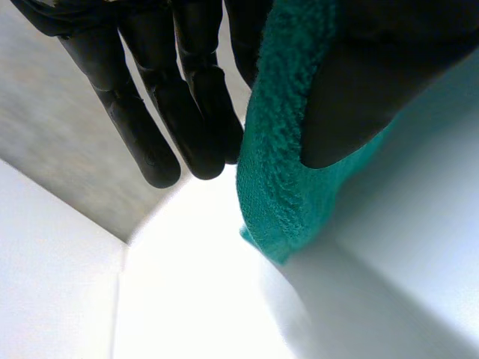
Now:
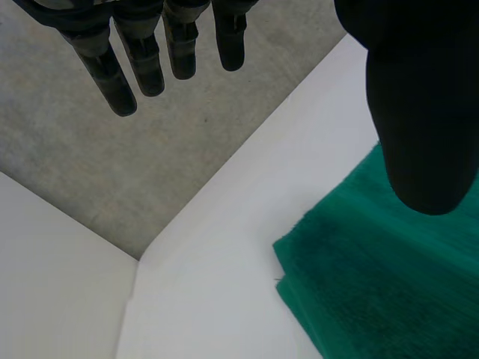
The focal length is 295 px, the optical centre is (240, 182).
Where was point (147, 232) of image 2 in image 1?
[135, 217]
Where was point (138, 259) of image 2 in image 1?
[124, 242]
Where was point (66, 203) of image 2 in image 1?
[61, 190]
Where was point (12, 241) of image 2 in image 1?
[22, 221]
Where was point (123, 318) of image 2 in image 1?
[120, 288]
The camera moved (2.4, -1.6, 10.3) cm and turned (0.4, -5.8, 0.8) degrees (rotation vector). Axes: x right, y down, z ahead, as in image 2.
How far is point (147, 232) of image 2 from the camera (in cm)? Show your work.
In image 1: (135, 217)
Lens distortion: small
Corrected for the turn = (135, 217) rotated by (-0.4, 5.8, -0.8) degrees = (168, 219)
Disparity in x = 168 - 147 = 21 px
Pixels from centre = 168 - 240 = -72 px
Depth = (focal length · move right - pixels from centre · move ahead) / disparity = (295 · 2.4 - (-72) · 10.3) / 21 = (708 - (-741.6)) / 21 = 1449.6 / 21 = 69.0 cm
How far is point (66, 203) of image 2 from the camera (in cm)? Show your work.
In image 1: (61, 190)
Lens distortion: small
Corrected for the turn = (61, 190) rotated by (-0.4, 5.8, -0.8) degrees = (100, 194)
Disparity in x = 100 - 66 = 34 px
Pixels from centre = 100 - 240 = -140 px
Depth = (focal length · move right - pixels from centre · move ahead) / disparity = (295 · 2.4 - (-140) · 10.3) / 34 = (708 - (-1442)) / 34 = 2150 / 34 = 63.2 cm
